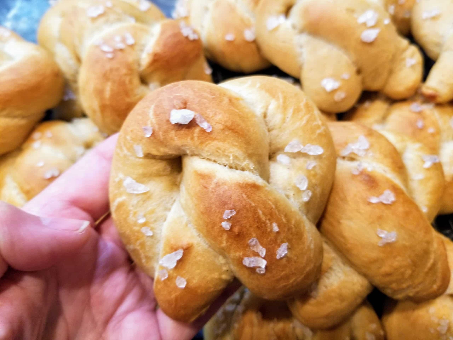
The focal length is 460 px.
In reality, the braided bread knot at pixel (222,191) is 7.7 centimeters wide.
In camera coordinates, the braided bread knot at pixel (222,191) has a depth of 15.6 centimeters.
